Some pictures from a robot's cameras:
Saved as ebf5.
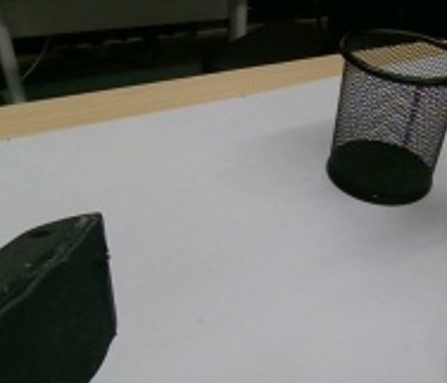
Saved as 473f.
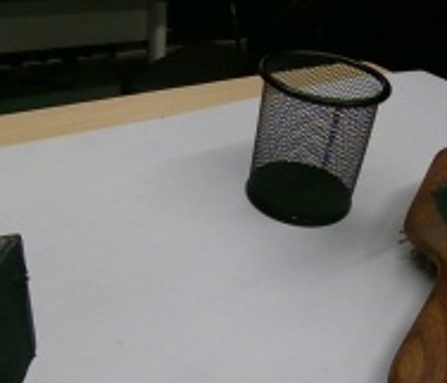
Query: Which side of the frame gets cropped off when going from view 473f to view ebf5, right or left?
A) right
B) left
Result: A) right
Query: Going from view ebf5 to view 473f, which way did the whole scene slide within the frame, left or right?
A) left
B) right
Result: A) left
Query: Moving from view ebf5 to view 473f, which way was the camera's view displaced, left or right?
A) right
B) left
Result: A) right
